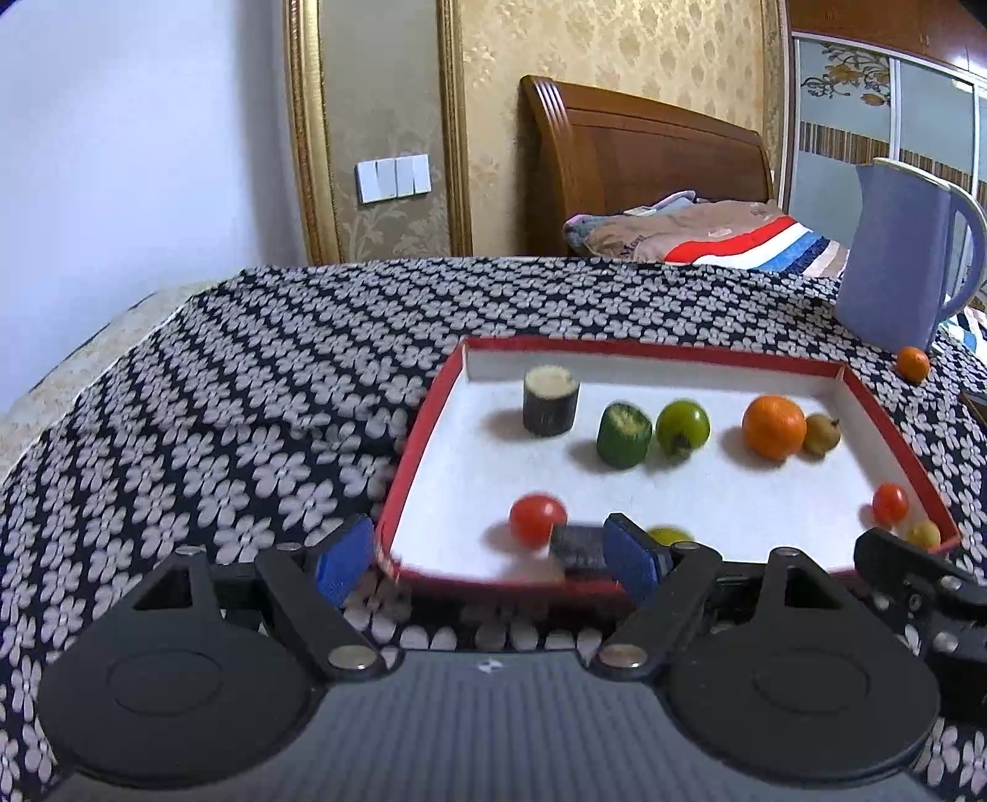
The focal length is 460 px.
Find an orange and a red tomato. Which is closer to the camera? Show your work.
Orange: at (772, 427), depth ≈ 24.7 cm
Red tomato: at (532, 519), depth ≈ 21.2 cm
Depths: 21.2 < 24.7
Closer: red tomato
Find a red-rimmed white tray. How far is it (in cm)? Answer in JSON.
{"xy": [470, 458], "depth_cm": 27.6}
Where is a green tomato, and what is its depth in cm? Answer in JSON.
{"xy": [683, 421], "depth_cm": 25.3}
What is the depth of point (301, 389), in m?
0.35
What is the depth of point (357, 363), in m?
0.39
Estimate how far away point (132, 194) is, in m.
0.61
